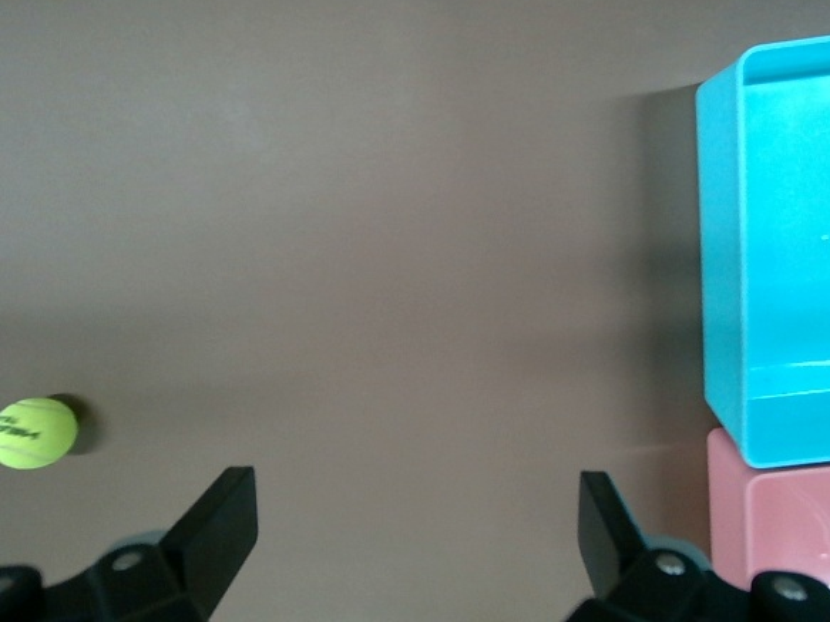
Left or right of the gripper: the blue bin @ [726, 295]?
right
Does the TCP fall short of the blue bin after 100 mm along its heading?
yes
